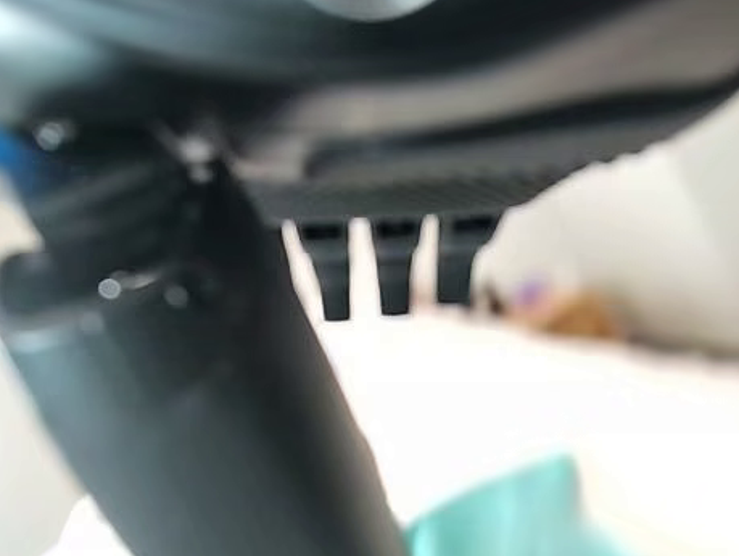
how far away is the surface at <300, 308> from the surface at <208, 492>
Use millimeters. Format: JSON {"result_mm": 27}
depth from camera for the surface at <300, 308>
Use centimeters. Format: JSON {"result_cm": 7.1}
